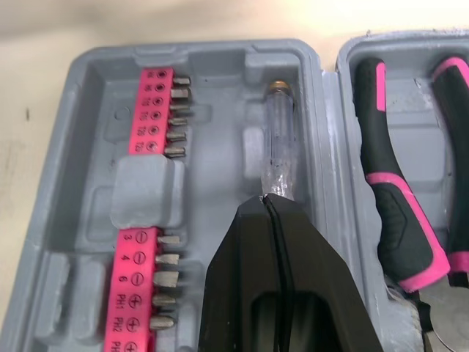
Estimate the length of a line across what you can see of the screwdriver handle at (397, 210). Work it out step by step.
Real span ≈ 10.0 cm
Opposite edges: (354, 76), (422, 287)
Apparent span = √((422 − 354)² + (287 − 76)²) = 222 px
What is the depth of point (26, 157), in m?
0.159
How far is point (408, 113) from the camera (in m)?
0.144
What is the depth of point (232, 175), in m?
0.136
